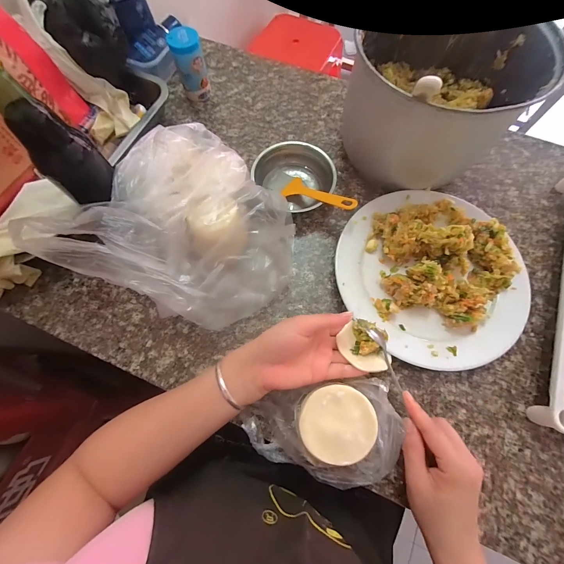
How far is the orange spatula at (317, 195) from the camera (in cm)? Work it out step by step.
Opposite edges: (283, 188), (358, 203)
Real size ≈ 10.8 cm
Size in the image = √((358 − 283)² + (203 − 188)²) = 76 px
Focal length ≈ 280 px
Depth = focal length × real size / size in the image = 280 × 10.8 / 76 = 39.8 cm
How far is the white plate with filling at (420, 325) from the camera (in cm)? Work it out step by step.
Opposite edges: (335, 281), (529, 281)
Real size ≈ 25.4 cm
Size in the image = 529 − 335 = 194 px
Depth = focal length × real size / size in the image = 280 × 25.4 / 194 = 36.7 cm
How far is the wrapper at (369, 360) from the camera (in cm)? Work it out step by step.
Opposite edges: (344, 326), (387, 370)
Real size ≈ 7.2 cm
Size in the image = √((387 − 344)² + (370 − 326)²) = 62 px
Depth = focal length × real size / size in the image = 280 × 7.2 / 62 = 32.5 cm
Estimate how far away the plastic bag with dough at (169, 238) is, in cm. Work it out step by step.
Opposite edges: (32, 255), (217, 136)
Real size ≈ 27.9 cm
Size in the image = √((217 − 32)² + (255 − 136)²) = 220 px
Depth = focal length × real size / size in the image = 280 × 27.9 / 220 = 35.5 cm
